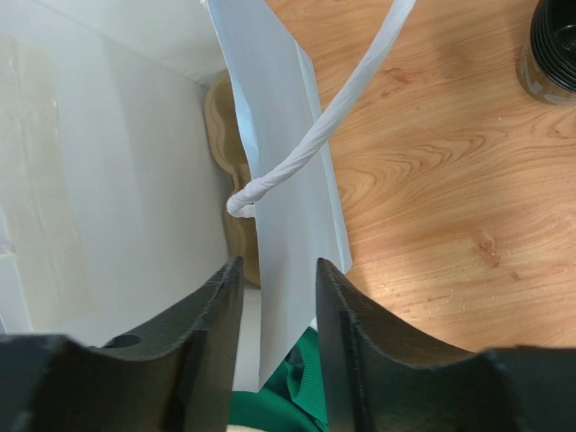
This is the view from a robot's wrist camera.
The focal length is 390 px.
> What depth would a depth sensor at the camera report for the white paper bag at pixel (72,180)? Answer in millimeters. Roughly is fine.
Maybe 224 mm.
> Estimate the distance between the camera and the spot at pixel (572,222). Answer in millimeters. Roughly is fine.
Depth: 333 mm.
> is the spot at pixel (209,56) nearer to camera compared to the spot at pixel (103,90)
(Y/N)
N
